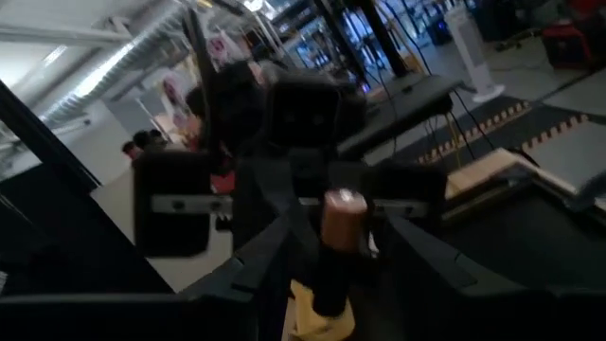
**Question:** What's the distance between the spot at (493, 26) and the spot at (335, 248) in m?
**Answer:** 4.92 metres

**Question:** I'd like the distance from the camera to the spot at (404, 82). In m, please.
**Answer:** 1.09 metres

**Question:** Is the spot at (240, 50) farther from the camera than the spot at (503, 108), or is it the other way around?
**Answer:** the spot at (503, 108)

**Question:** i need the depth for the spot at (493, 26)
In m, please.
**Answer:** 3.93 metres

